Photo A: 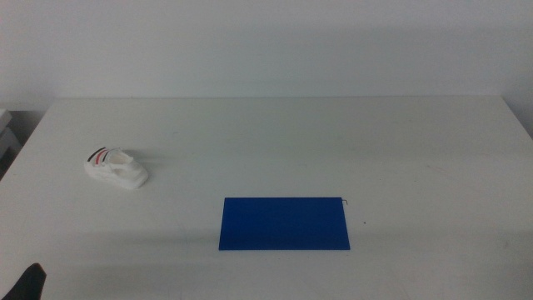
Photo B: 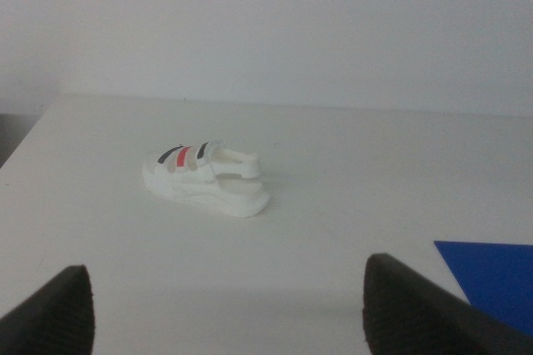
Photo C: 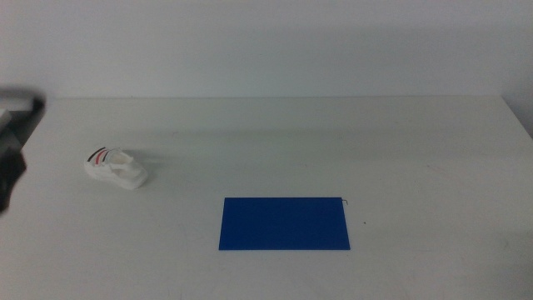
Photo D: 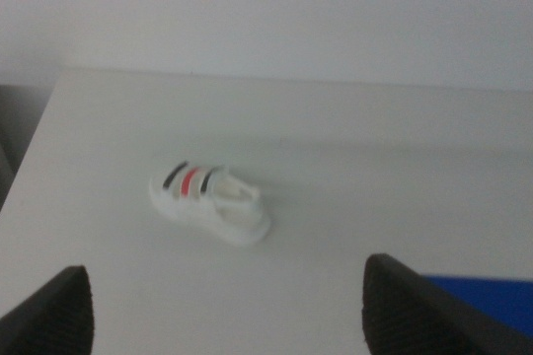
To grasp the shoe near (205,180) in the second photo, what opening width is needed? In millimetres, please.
61mm.

